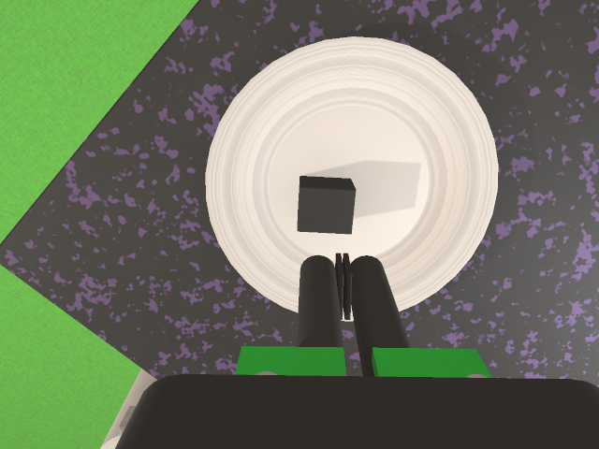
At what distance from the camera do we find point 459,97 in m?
0.36

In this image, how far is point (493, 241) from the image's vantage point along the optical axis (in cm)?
42.8

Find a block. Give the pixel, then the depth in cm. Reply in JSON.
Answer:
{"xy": [326, 205], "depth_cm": 37.1}

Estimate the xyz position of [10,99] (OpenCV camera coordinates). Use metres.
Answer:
(-0.626, -0.271, 0.997)

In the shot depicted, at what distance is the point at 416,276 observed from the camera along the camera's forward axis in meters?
0.42

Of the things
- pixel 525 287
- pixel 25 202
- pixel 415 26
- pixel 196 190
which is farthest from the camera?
pixel 25 202

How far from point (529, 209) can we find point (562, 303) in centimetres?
10.8

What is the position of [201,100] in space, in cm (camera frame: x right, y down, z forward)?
(-8.2, -10.4, 38.6)

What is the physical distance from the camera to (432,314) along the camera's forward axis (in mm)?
453

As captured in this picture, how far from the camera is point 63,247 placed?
0.43m

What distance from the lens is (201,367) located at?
0.47 metres

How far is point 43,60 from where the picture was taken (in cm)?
97.1

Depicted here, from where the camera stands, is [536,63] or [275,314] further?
[275,314]

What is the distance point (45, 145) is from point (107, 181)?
75.0cm

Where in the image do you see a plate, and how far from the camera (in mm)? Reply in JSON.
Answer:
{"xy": [367, 139], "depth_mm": 393}

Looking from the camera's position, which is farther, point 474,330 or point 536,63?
point 474,330

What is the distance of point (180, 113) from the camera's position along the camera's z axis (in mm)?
389

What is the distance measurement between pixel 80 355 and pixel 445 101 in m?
1.18

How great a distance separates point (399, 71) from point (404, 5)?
0.05 m
